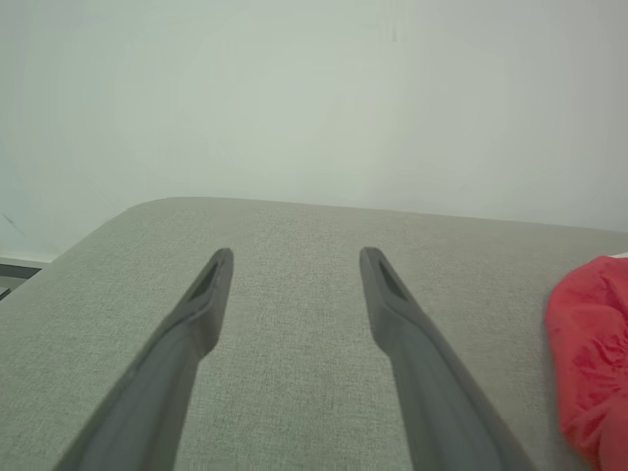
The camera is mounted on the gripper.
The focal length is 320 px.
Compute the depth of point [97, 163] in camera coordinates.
654 mm.

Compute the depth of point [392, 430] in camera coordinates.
199 mm.

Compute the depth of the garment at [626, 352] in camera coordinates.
235 mm.

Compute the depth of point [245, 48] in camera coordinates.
559 mm.

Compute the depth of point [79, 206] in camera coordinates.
700 mm.

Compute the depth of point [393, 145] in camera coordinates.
622 mm.

